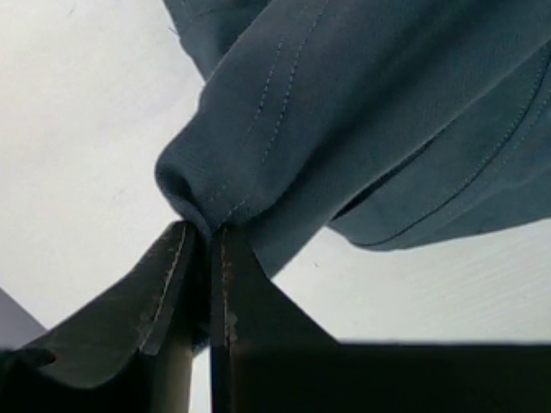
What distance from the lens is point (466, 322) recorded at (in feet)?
1.166

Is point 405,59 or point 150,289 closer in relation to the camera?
point 150,289

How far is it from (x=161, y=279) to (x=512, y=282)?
0.873 ft

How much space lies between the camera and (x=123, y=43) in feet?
0.984

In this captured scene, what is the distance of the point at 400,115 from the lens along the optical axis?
0.149 meters

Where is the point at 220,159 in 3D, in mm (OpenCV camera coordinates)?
(-12, -10, 139)

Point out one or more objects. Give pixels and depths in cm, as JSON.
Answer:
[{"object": "t-shirt", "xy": [451, 4], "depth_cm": 15.0}]

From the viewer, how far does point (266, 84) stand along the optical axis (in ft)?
0.483

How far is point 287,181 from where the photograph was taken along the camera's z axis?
0.465ft

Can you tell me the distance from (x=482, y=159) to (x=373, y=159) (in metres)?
0.137

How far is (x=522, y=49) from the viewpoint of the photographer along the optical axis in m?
0.155

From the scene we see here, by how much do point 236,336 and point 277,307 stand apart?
15mm

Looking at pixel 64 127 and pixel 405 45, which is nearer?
pixel 405 45

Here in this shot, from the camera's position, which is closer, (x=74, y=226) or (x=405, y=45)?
(x=405, y=45)

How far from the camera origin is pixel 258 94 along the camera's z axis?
14.7cm

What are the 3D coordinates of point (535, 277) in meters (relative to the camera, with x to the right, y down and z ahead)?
(0.128, 0.035, 0.329)

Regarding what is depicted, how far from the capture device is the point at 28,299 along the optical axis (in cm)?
42.8

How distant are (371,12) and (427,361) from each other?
124 mm
